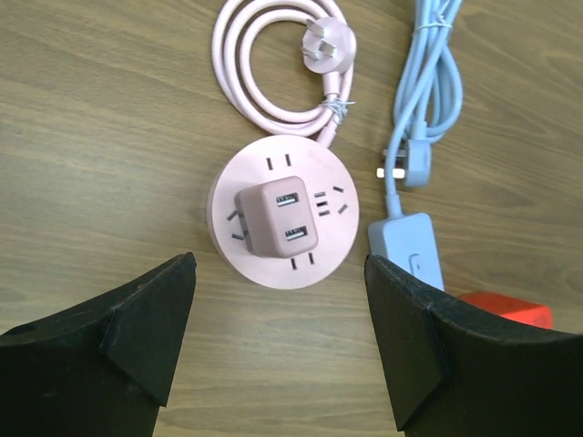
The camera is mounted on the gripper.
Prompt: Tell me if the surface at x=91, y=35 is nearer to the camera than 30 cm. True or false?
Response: true

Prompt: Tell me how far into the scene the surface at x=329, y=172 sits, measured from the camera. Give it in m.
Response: Estimated at 0.240 m.

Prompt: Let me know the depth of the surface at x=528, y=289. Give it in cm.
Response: It's about 34.3 cm away.

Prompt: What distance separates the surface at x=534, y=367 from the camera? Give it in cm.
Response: About 4.7 cm.

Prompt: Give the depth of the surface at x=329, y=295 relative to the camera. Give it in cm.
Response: That's 27.1 cm.

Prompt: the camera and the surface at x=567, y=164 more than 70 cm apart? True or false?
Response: false

